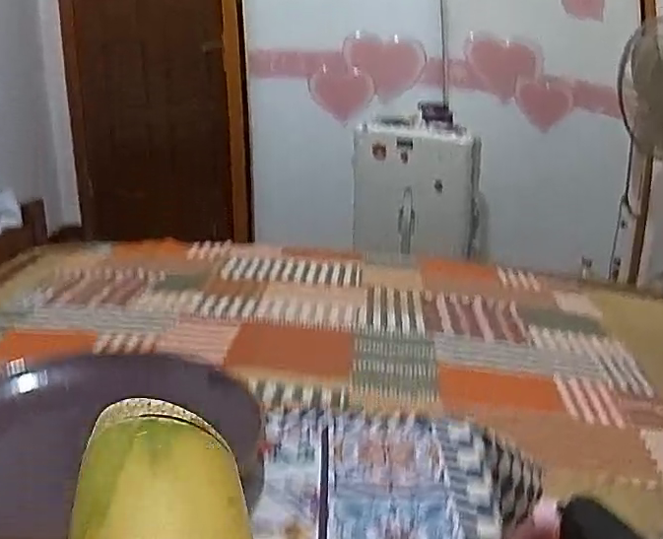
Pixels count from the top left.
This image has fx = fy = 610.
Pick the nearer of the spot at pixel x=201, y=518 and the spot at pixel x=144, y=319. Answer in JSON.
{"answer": "spot at pixel x=201, y=518"}

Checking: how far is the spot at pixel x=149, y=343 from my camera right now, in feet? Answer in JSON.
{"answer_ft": 2.9}

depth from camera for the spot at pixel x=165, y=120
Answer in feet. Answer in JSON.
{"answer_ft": 9.1}

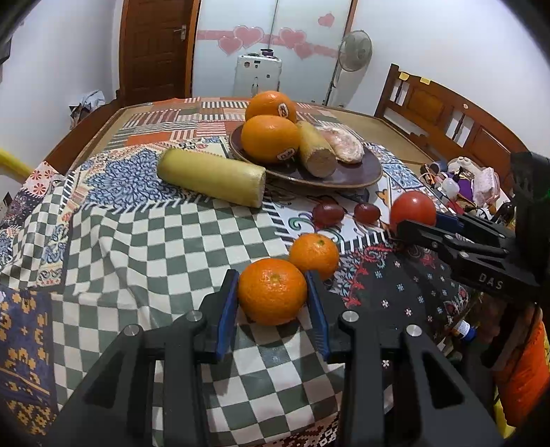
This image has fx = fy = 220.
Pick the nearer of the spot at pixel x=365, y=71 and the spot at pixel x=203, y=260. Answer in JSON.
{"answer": "spot at pixel x=203, y=260"}

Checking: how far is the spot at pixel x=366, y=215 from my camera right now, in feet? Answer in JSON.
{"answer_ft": 0.6}

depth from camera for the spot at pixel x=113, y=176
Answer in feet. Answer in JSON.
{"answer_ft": 0.7}

